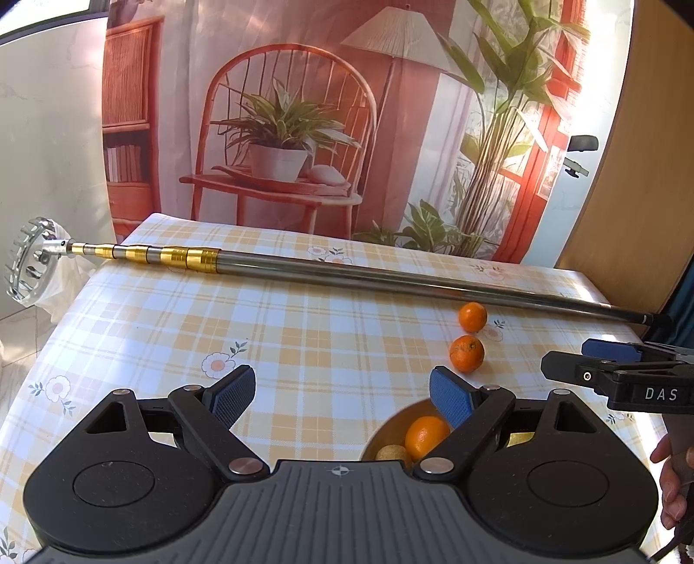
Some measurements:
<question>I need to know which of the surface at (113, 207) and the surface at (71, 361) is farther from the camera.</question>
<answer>the surface at (113, 207)</answer>
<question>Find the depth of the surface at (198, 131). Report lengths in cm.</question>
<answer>roughly 66.2cm</answer>
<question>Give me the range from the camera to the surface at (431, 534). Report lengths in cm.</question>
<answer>roughly 4.1cm</answer>
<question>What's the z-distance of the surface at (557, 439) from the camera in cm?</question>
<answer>roughly 6.0cm</answer>
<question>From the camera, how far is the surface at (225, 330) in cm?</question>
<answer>roughly 31.4cm</answer>
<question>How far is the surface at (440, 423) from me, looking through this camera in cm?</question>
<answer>roughly 22.6cm</answer>
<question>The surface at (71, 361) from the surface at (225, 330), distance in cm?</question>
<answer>roughly 17.3cm</answer>
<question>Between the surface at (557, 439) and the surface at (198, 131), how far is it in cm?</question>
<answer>roughly 83.7cm</answer>
